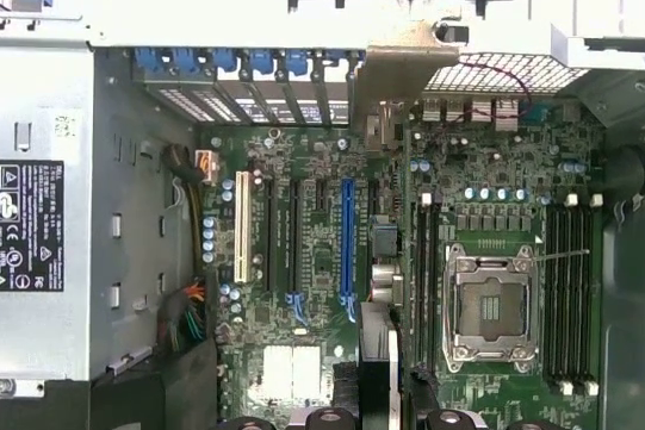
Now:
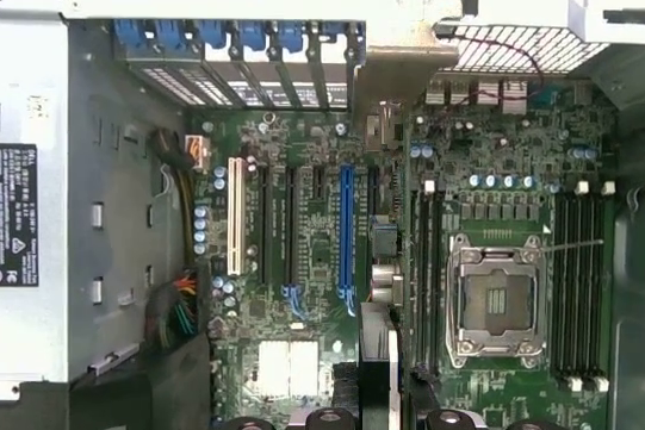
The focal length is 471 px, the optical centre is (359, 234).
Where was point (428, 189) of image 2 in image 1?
[425, 202]
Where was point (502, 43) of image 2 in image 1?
[492, 67]
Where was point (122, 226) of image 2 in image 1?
[137, 236]
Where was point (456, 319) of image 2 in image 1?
[452, 326]
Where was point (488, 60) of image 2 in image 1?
[480, 80]
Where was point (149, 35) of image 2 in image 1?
[166, 59]
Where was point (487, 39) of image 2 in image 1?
[478, 63]
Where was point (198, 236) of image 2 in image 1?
[206, 245]
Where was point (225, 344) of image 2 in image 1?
[231, 349]
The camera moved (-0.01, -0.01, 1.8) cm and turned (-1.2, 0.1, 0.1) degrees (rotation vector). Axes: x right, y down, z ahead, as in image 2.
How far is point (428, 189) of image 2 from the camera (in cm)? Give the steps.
Match in image 1: (425, 202)
Lens distortion: small
With the camera's turn undone = (425, 202) rotated by (1.2, -0.1, -0.1) degrees = (424, 192)
Disparity in x = 424 - 428 = -4 px, too small to triangulate
Estimated depth ≈ 33.9 cm
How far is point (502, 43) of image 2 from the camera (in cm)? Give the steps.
Match in image 1: (492, 67)
Lens distortion: small
With the camera's turn undone = (492, 67) rotated by (1.2, -0.1, -0.1) degrees = (492, 56)
Disparity in y = 56 - 43 = 13 px
Pixels from centre = 56 - 234 = -178 px
Depth = (focal length * move down - pixels from centre * move ahead) / disparity = (471 * (-0.01) - (-178) * 1.8) / 13 = (-4.71 - (-320.4)) / 13 = 315.69 / 13 = 24.3 cm
